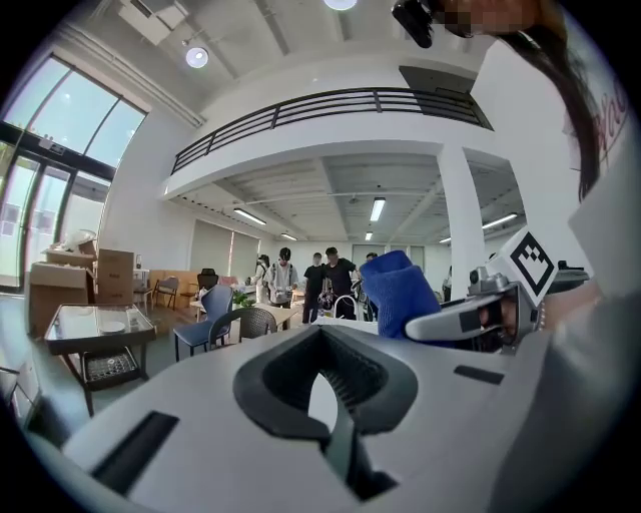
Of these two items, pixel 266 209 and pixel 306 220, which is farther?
pixel 306 220

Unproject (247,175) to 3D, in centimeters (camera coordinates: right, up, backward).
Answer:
(-127.2, 140.7, -239.2)

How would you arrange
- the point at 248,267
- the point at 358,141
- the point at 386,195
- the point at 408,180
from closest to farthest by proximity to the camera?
the point at 358,141, the point at 408,180, the point at 386,195, the point at 248,267

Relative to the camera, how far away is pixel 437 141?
3.569 feet

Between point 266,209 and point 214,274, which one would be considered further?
point 266,209

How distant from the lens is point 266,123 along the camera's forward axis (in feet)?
6.176

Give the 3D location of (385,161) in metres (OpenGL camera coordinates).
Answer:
(0.946, 1.321, -1.864)

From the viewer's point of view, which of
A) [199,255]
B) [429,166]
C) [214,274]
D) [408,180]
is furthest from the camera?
[199,255]

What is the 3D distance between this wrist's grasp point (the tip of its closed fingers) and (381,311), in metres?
0.072

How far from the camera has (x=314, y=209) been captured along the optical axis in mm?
3939

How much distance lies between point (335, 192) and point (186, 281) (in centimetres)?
432.3

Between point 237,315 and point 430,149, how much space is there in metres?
2.506

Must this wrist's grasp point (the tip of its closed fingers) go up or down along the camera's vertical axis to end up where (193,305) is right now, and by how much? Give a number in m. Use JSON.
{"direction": "down", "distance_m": 0.659}

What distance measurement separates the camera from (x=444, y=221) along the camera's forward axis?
3719 millimetres

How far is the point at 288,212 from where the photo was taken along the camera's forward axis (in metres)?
4.252

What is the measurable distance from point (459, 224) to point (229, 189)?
138.55 inches

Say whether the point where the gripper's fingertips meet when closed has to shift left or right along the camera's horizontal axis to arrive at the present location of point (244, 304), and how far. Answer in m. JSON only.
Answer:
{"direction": "left", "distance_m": 0.852}

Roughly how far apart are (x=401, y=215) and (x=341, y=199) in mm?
1864

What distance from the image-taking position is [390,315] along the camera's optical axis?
0.144m

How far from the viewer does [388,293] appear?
0.152 m

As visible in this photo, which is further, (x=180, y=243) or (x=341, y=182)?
(x=180, y=243)

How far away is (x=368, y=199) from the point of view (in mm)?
3125

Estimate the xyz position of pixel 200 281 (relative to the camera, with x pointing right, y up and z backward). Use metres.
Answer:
(-2.805, -0.642, -3.036)

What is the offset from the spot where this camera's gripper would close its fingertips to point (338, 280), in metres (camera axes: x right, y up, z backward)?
(0.311, -0.379, -2.368)

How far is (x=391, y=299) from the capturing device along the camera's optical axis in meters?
0.149

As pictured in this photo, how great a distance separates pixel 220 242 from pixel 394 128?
5552mm

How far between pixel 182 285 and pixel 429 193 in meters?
6.044
